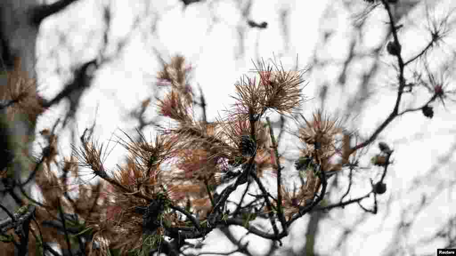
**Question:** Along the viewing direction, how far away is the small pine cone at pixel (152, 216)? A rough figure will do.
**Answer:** 95 cm, roughly.

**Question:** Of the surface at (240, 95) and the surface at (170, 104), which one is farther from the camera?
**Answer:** Farther: the surface at (170, 104)

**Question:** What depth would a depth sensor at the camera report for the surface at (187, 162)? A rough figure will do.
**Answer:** About 101 cm.

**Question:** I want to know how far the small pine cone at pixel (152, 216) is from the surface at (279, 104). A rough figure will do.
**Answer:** About 23 cm.

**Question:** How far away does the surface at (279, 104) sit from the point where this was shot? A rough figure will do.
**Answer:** The camera is 94 cm from the surface at (279, 104).

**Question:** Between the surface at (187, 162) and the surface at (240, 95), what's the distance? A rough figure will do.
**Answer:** roughly 14 cm

